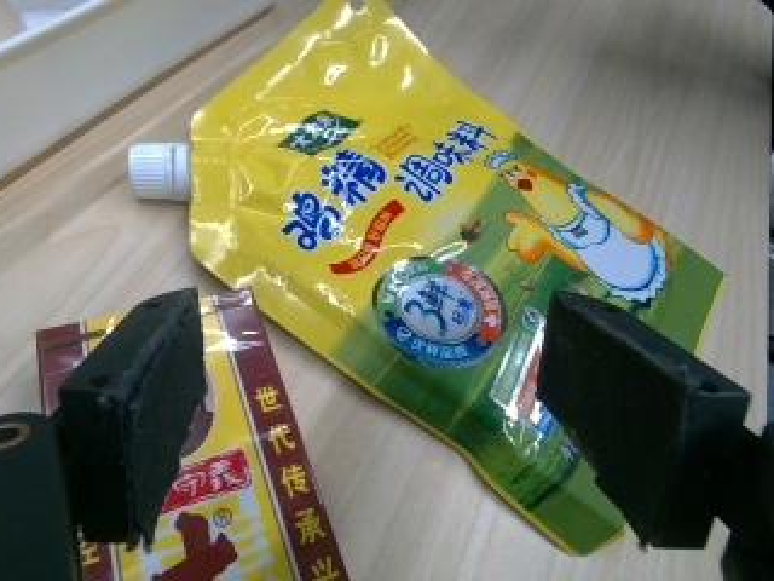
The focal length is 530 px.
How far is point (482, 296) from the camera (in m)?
0.172
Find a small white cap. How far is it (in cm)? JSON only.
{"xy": [158, 160], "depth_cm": 18.5}
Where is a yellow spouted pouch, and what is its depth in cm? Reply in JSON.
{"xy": [402, 226], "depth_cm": 18.7}
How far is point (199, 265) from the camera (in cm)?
18.7
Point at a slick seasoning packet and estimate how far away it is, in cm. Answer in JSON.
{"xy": [243, 526], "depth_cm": 12.0}
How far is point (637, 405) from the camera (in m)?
0.075
